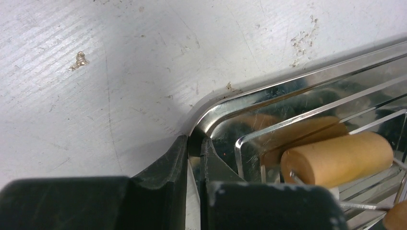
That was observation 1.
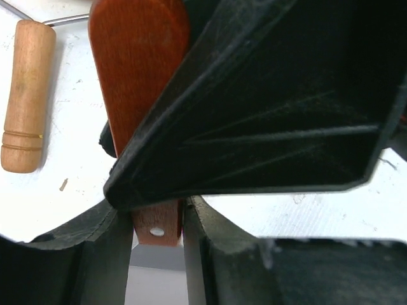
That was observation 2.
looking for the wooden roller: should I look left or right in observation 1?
Right
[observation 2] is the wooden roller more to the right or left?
Left
